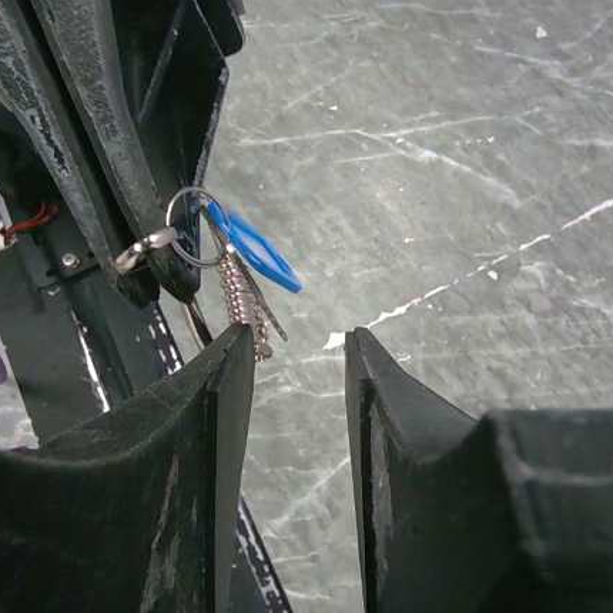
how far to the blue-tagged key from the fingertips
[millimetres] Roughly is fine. 34mm
